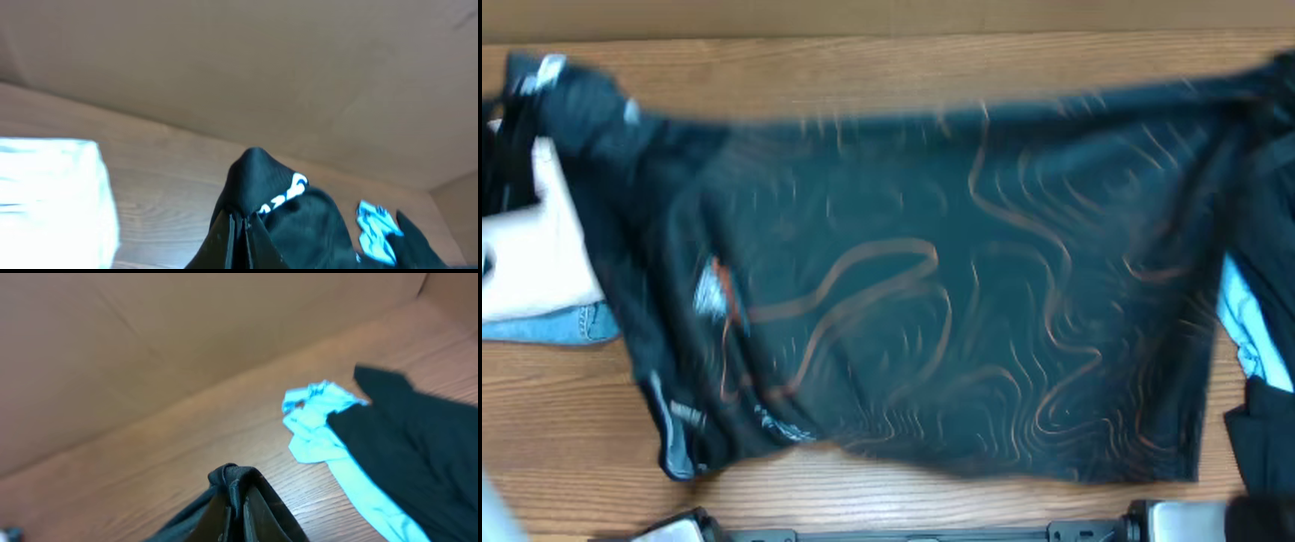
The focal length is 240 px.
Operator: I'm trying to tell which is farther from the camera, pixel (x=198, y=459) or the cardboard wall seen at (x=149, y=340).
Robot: pixel (x=198, y=459)
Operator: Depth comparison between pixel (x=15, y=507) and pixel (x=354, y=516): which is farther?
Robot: pixel (x=15, y=507)
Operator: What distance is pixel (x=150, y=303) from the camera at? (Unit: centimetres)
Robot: 43.4 cm
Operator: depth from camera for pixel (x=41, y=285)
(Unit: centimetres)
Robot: 35.9 cm
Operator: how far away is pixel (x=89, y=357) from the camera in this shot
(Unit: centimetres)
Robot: 49.0 cm
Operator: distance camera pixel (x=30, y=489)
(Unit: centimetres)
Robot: 70.5 cm
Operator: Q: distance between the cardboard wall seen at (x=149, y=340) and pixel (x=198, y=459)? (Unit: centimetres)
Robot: 29.5 cm
